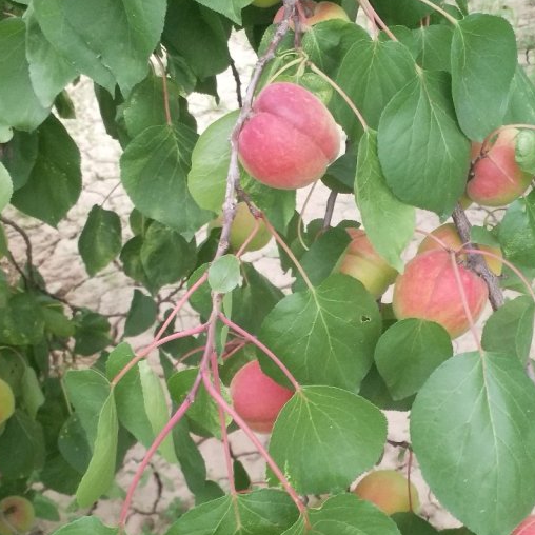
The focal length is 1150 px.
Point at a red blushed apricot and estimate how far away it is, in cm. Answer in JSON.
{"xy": [289, 137], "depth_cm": 50.3}
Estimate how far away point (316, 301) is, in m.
0.521
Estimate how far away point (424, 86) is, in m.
0.518
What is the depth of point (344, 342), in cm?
52.9
